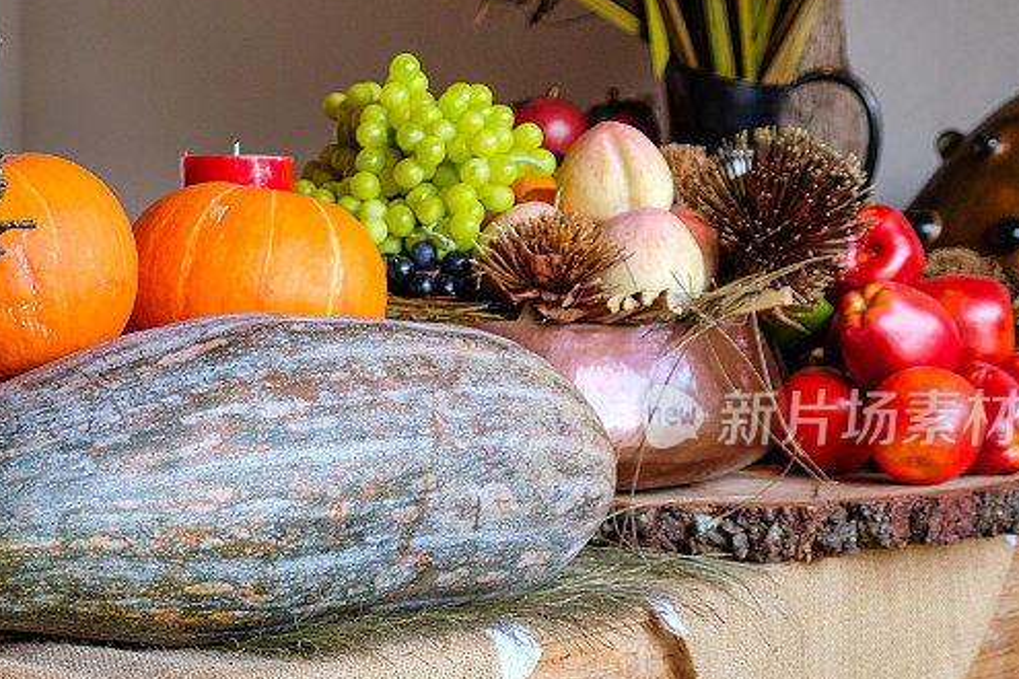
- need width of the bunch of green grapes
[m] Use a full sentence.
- Measured across, the bunch of green grapes comes to 0.19 m.
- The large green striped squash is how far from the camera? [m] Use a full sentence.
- Measured from the camera, the large green striped squash is 1.28 m away.
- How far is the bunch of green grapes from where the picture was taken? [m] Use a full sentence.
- Along the camera's viewing axis, the bunch of green grapes is 1.76 m out.
